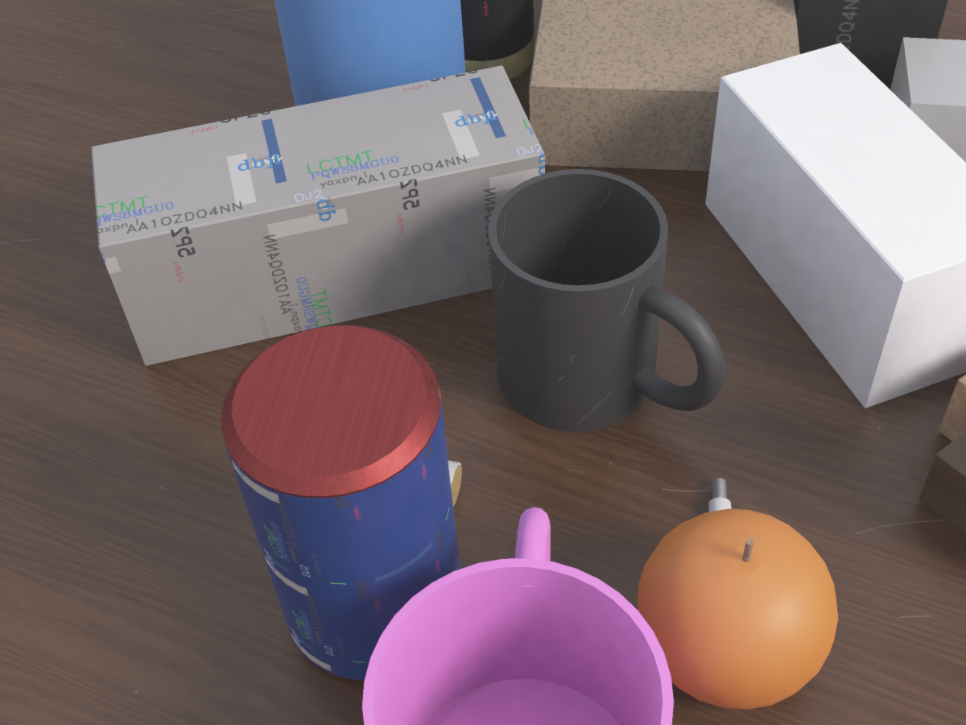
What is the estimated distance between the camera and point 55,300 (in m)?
0.565

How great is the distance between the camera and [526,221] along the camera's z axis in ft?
1.607

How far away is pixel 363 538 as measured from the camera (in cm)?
35.9

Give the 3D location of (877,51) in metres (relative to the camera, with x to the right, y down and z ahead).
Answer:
(0.201, -0.158, 0.613)

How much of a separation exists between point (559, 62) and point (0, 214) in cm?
29.1

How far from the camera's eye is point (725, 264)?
56.0 cm

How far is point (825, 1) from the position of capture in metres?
0.596

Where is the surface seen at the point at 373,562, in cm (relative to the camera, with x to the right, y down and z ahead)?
(-3.4, 6.1, 37.0)

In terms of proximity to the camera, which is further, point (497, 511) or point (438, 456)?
point (497, 511)

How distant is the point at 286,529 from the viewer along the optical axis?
14.11 inches

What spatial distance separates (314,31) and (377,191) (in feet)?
0.327

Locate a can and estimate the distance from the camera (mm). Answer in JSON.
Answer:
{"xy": [343, 483], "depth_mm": 340}

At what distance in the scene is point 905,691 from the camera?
0.418m

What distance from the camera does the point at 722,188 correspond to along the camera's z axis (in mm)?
563

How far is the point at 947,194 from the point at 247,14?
0.428 meters

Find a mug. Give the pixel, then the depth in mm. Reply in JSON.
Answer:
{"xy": [518, 648], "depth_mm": 407}

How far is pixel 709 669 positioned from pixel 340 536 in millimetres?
126

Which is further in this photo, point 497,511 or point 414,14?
point 414,14

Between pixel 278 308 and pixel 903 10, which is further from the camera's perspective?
pixel 903 10
